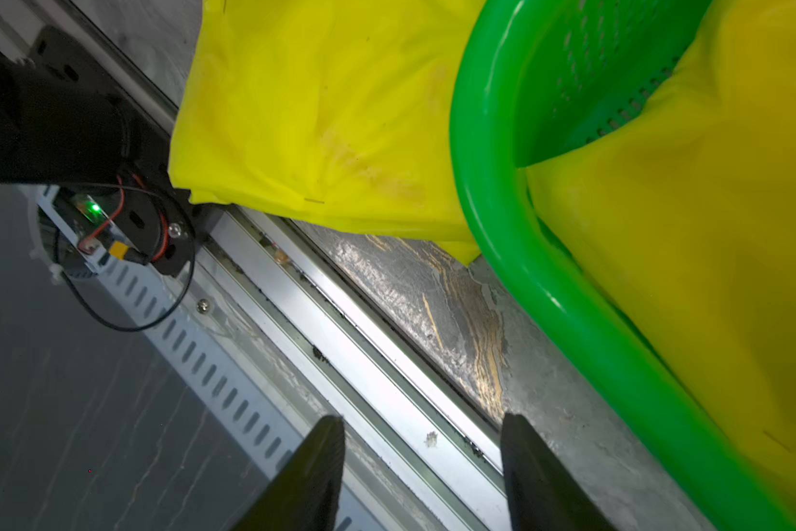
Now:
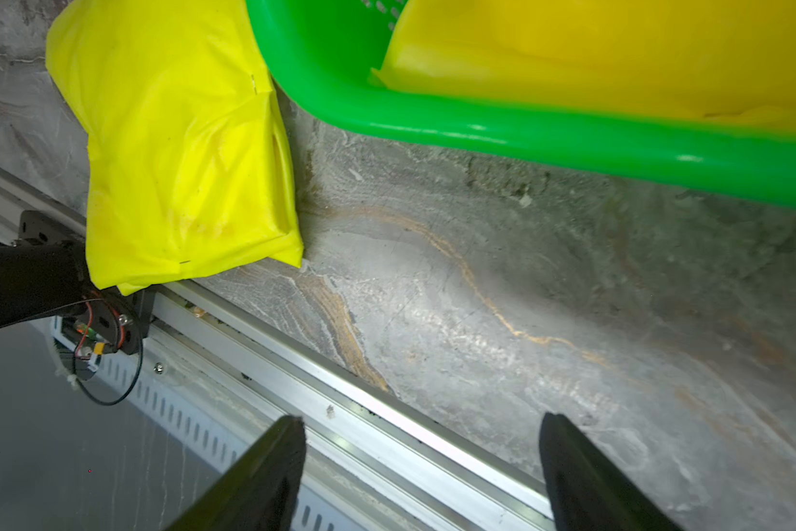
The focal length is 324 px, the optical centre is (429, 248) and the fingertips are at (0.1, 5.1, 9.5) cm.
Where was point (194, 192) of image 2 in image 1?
[378, 124]
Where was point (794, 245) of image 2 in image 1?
out of view
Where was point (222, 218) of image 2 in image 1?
[409, 173]
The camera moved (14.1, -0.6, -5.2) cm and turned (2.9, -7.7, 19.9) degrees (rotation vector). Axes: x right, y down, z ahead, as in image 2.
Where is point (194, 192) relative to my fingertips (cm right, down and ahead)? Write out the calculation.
In image 1: (378, 124)
Lens distortion: small
Without the rotation = (378, 124) rotated by (-2.9, 7.7, -19.9) degrees = (387, 161)
Disparity in x = 387 - 194 = 193 px
Pixels from centre = 387 - 429 = -42 px
Depth = (focal length × move right - pixels from centre × move ahead) / disparity = (324 × 14.1 - (-42) × (-5.2)) / 193 = (4568.4 - 218.4) / 193 = 4350 / 193 = 22.5 cm
Right of the camera ≈ -16.3 cm
Down from the camera ≈ -3.6 cm
From the fingertips = (right, down, depth) - fingertips = (-16.3, -3.6, 22.5) - (0.1, 5.1, 9.5) = (-16.4, -8.7, 13.0) cm
Between the fingers? no
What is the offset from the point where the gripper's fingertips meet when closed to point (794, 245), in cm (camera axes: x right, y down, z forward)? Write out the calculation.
In image 1: out of view, so can't triangulate
Depth by eye ≈ 15.2 cm
Right of the camera = (x - centre x) × depth / focal length = (794 - 429) × 15.2 / 324 = 17.1 cm
Down from the camera = (y - centre y) × depth / focal length = (245 - 248) × 15.2 / 324 = -0.1 cm
From the fingertips = (right, down, depth) - fingertips = (17.1, -0.1, 15.2) - (0.1, 5.1, 9.5) = (17.0, -5.2, 5.7) cm
Between the fingers? no
